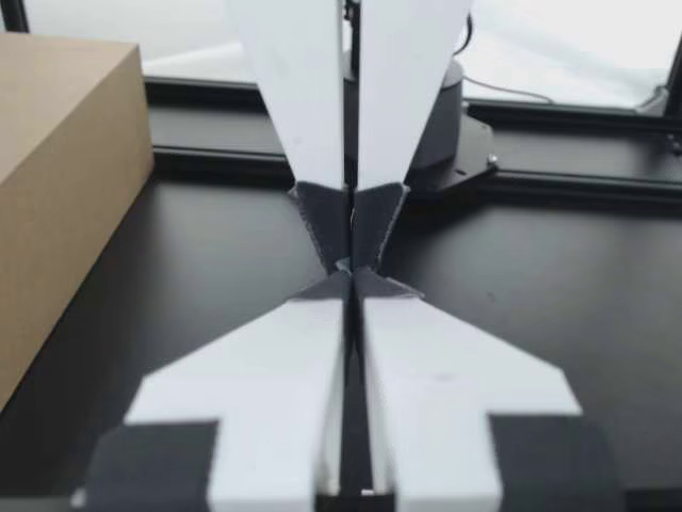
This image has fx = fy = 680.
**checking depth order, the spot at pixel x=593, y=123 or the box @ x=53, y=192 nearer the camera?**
the box @ x=53, y=192

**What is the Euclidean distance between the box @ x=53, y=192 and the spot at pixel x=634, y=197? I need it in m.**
~0.491 meters

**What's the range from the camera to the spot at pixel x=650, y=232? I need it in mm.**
~591 millimeters

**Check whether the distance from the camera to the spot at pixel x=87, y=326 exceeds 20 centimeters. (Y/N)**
Y

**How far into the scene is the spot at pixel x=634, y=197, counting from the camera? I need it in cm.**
~63.1 centimeters

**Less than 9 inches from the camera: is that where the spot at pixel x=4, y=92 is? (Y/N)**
N

